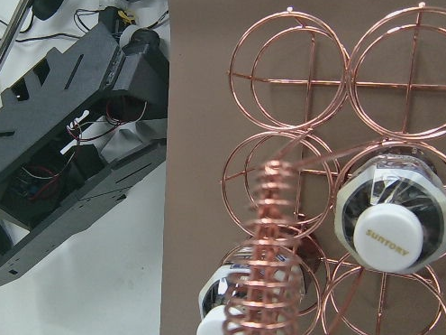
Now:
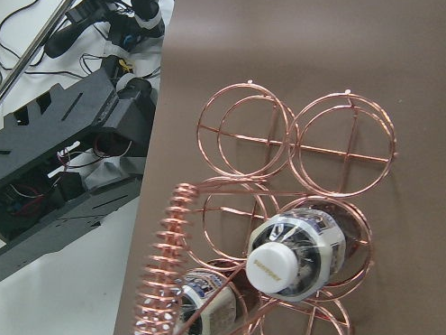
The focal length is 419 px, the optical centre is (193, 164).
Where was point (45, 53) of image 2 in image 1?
[34, 16]
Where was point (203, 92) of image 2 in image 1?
[223, 34]
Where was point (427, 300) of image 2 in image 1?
out of view
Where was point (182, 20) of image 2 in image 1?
out of view
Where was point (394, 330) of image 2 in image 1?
out of view
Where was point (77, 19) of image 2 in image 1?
out of view
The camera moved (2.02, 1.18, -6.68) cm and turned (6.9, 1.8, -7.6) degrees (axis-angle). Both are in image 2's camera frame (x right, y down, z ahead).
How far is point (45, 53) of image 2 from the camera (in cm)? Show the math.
Match in image 1: (34, 16)
Lens distortion: small
Without the rotation = (34, 16) rotated by (-6.9, -1.8, 7.6) degrees = (42, 49)
Parallax in y = 49 - 53 = -4 px, too small to triangulate
Depth by eye ≈ 73.2 cm
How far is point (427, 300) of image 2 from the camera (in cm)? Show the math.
Match in image 1: out of view, so can't triangulate
Depth by eye ≈ 41.9 cm
